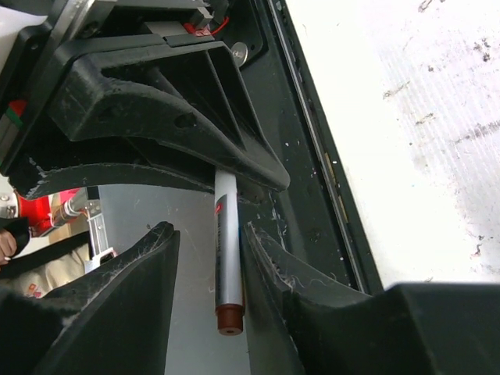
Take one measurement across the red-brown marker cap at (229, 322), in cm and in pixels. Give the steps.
True size ≈ 1.1 cm
Edges: (229, 304), (229, 335)
Size in pixels = 335 − 304 = 31 px
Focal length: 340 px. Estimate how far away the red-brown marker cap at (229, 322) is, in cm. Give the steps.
Distance from the camera = focal length × true size ÷ size in pixels = 340 × 1.1 ÷ 31 = 12.1 cm
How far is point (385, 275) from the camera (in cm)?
29.4
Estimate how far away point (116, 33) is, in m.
0.120
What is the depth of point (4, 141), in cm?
11.0
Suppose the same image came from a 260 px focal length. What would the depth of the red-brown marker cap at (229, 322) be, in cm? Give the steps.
Distance from the camera = focal length × true size ÷ size in pixels = 260 × 1.1 ÷ 31 = 9.2 cm
